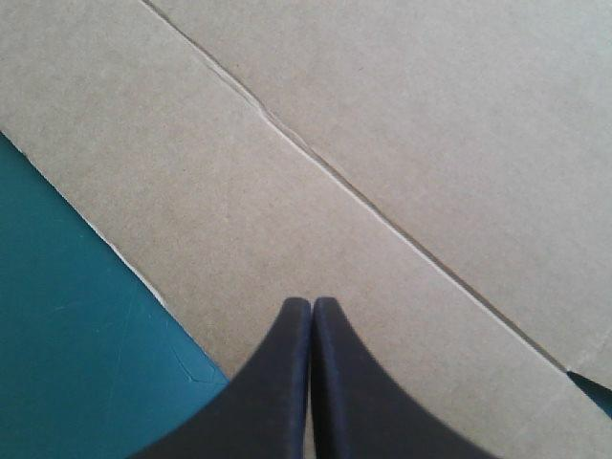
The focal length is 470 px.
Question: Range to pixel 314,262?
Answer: The camera sees pixel 314,262 at a depth of 21.8 cm.

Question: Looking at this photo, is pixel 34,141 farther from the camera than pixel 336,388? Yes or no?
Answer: Yes.

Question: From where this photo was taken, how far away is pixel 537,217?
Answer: Pixel 537,217 has a depth from the camera of 22.1 cm.

